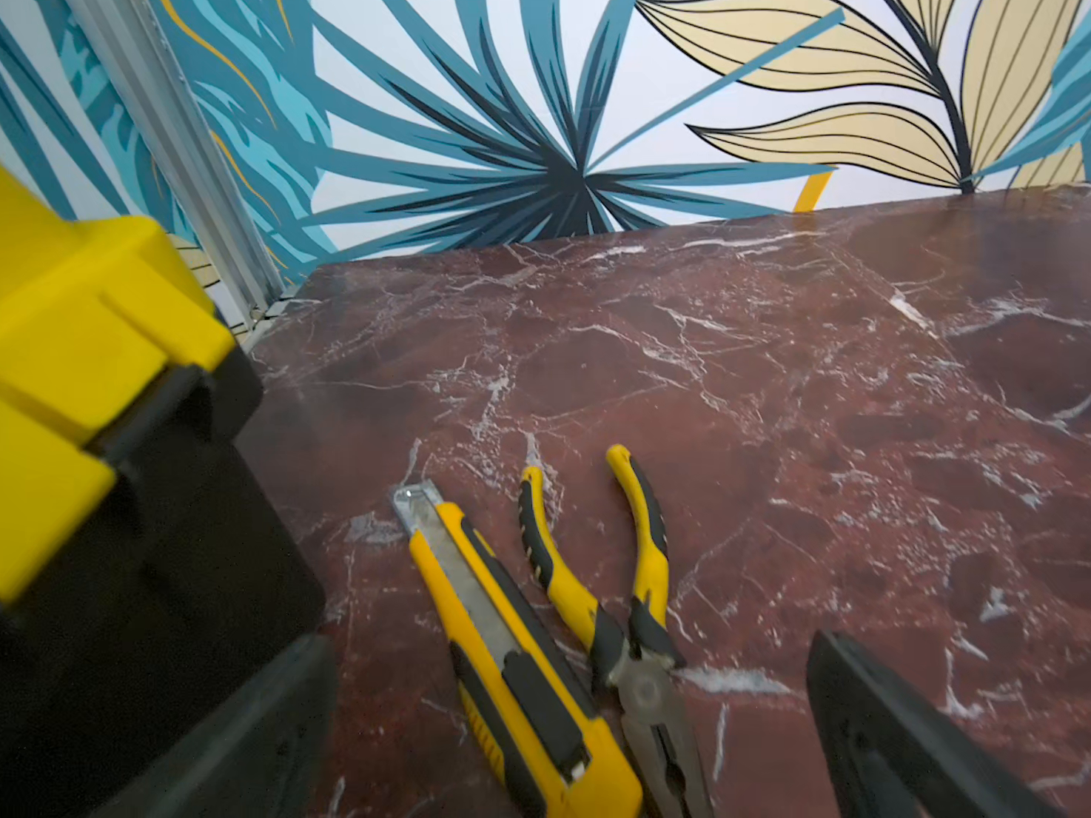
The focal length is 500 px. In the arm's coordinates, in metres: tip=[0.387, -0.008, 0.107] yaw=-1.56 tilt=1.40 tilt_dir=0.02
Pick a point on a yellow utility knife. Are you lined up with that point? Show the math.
Yellow utility knife: pixel (514, 661)
Where the gripper would land, going straight down: (590, 799)
Error right in the picture ~ -0.025 m
Error up in the picture ~ 0.036 m
Picture right, in the arm's axes = (cos(yaw), sin(yaw)) = (cos(-1.56), sin(-1.56)) = (0.011, -1.000)
Picture up, in the arm's axes = (-sin(yaw), cos(yaw)) = (1.000, 0.011)
Move = error right * picture right + error up * picture up = -0.025 * (0.011, -1.000) + 0.036 * (1.000, 0.011) = (0.036, 0.025) m
New position = tip + move = (0.387, -0.008) + (0.036, 0.025) = (0.423, 0.017) m
Length of the move = sqrt(0.036**2 + 0.025**2) = 0.044 m
Lined up (within 0.02 m)? 0.044 >= 0.02, so no
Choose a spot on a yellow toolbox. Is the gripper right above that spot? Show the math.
Yellow toolbox: pixel (14, 390)
Where the gripper would land, going straight down: (590, 799)
Error right in the picture ~ -0.097 m
Error up in the picture ~ 0.024 m
Picture right, in the arm's axes = (cos(yaw), sin(yaw)) = (cos(-1.56), sin(-1.56)) = (0.011, -1.000)
Picture up, in the arm's axes = (-sin(yaw), cos(yaw)) = (1.000, 0.011)
Move = error right * picture right + error up * picture up = -0.097 * (0.011, -1.000) + 0.024 * (1.000, 0.011) = (0.023, 0.097) m
New position = tip + move = (0.387, -0.008) + (0.023, 0.097) = (0.410, 0.089) m
Length of the move = sqrt(0.023**2 + 0.097**2) = 0.100 m
Lined up (within 0.02 m)? 0.100 >= 0.02, so no
